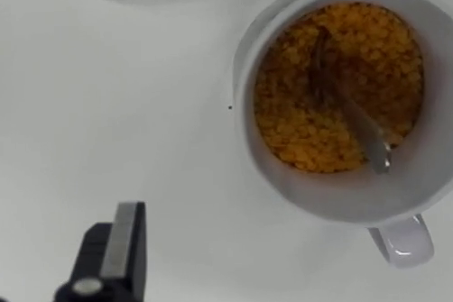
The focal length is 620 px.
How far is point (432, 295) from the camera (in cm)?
33.7
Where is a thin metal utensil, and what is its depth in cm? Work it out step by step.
Pixel: (365, 127)
Edge pixels: (313, 50), (381, 173)
Span in the image = √((381 − 313)² + (173 − 50)²) = 141 px
Actual span ≈ 6.0 cm
Distance from the camera = focal length × actual span / span in the image = 620 × 6.0 / 141 = 26.4 cm
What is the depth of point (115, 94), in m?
0.320
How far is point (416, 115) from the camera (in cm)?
26.8
